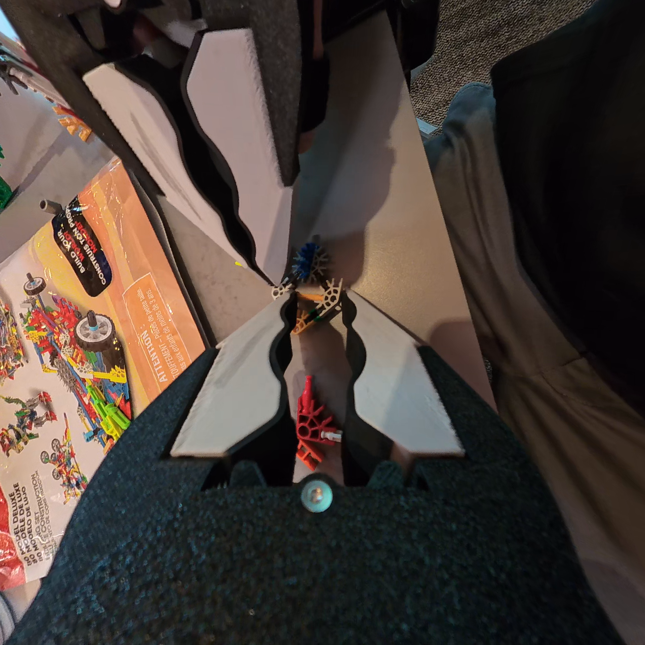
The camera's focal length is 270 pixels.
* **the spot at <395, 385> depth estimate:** 0.080 meters
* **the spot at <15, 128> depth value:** 0.222 meters
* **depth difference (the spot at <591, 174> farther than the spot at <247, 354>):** 0.057 meters
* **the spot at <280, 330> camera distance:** 0.103 meters
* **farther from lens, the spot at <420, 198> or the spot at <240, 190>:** The spot at <420, 198>
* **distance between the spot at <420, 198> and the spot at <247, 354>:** 0.119 meters
